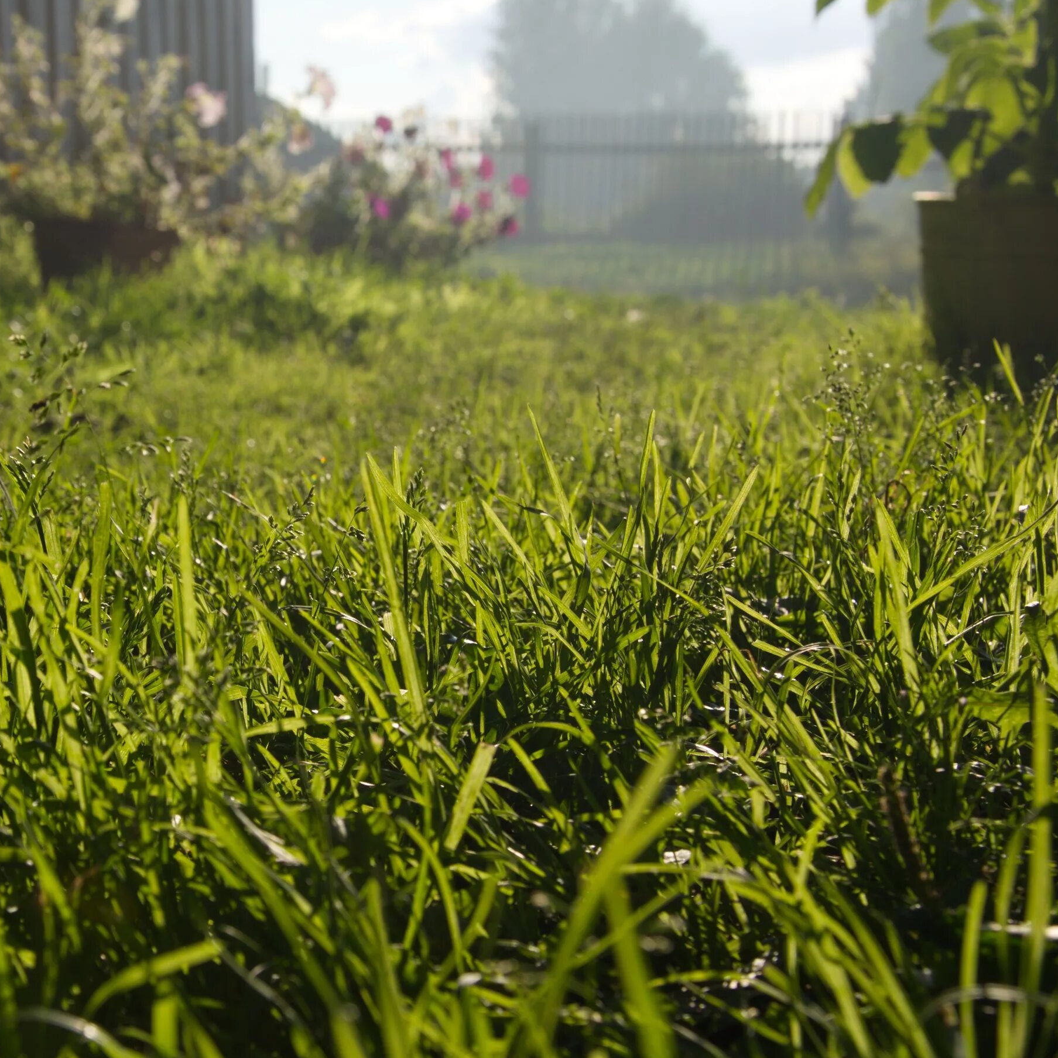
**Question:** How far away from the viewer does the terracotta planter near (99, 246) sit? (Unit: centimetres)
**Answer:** 444.3 centimetres

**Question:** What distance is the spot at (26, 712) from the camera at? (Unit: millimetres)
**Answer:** 2385 millimetres

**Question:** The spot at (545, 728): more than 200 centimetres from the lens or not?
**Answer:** yes

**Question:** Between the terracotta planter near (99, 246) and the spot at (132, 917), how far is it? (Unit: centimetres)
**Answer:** 244.7 centimetres

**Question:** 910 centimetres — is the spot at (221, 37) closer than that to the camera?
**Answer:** yes

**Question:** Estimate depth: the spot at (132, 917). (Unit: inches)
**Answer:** 90.6 inches

